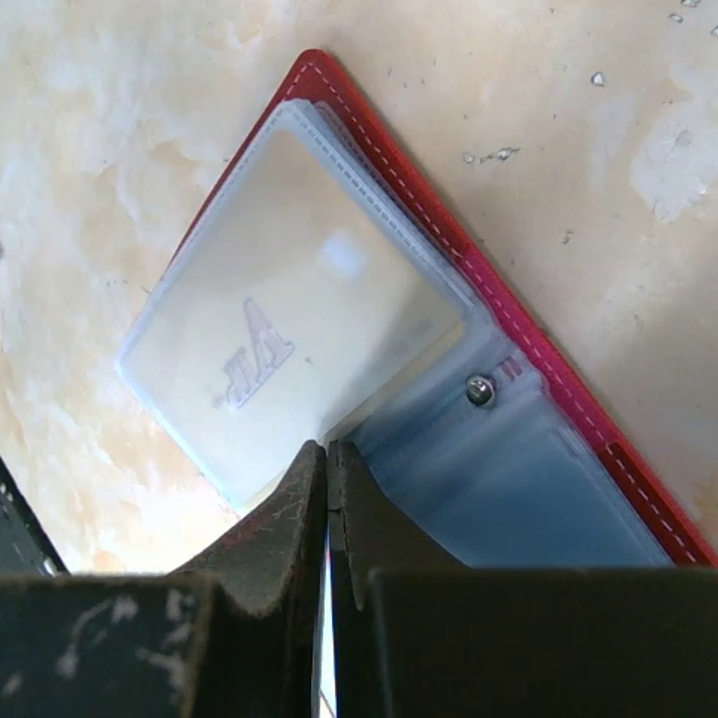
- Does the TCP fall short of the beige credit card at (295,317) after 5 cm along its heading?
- no
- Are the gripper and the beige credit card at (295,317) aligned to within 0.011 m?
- no
